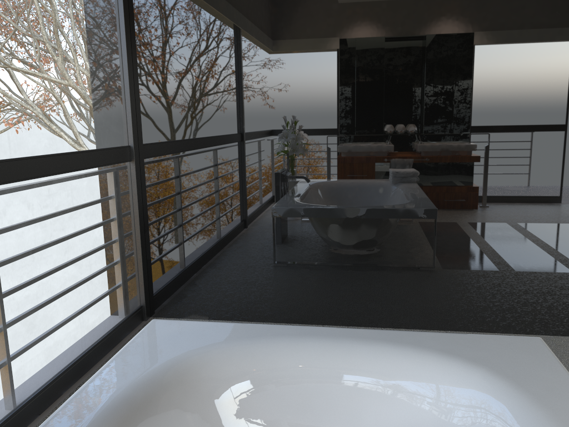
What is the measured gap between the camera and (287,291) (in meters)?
2.94

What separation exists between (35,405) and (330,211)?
67.3 inches

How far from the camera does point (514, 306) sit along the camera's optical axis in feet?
9.00

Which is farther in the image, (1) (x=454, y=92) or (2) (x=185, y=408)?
(1) (x=454, y=92)

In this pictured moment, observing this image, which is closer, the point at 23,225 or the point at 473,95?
the point at 473,95

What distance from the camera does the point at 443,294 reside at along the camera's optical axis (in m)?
2.79

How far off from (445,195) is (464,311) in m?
0.67

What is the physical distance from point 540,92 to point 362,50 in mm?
938

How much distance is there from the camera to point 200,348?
156 centimetres

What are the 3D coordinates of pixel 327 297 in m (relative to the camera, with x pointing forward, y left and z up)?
(2.91, -0.25, -0.52)

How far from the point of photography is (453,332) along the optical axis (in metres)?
2.81

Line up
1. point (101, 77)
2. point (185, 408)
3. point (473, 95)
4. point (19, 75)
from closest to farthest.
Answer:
point (185, 408) → point (473, 95) → point (19, 75) → point (101, 77)

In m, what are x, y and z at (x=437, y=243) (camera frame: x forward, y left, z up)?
(2.75, -0.85, -0.19)

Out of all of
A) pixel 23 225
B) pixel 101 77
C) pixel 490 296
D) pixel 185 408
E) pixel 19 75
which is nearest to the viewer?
pixel 185 408

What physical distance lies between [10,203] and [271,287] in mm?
1833

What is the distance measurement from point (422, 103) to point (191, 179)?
137cm

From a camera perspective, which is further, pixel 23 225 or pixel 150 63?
pixel 23 225

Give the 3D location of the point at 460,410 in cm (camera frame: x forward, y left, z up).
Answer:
(135, -48, -55)

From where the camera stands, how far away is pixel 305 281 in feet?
9.55

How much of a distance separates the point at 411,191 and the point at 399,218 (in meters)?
0.16

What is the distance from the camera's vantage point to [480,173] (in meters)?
2.65

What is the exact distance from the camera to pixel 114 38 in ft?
20.8

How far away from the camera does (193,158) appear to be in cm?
289
